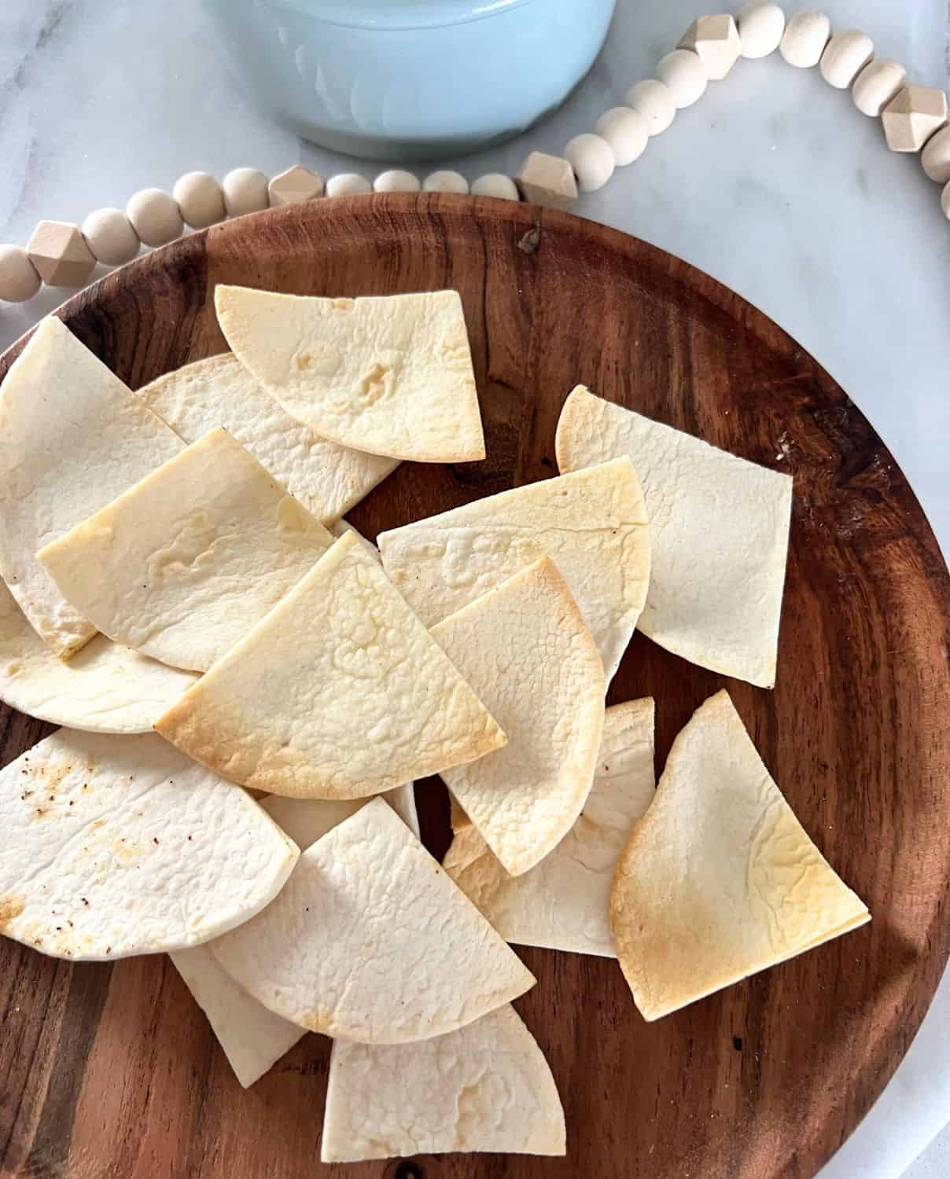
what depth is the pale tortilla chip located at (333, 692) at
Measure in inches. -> 19.7
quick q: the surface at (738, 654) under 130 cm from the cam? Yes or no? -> Yes.
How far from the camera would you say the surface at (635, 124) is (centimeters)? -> 60.2
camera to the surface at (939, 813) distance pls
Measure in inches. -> 21.1
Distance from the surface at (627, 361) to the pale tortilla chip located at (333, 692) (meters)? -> 0.150
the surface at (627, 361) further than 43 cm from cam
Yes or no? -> Yes.
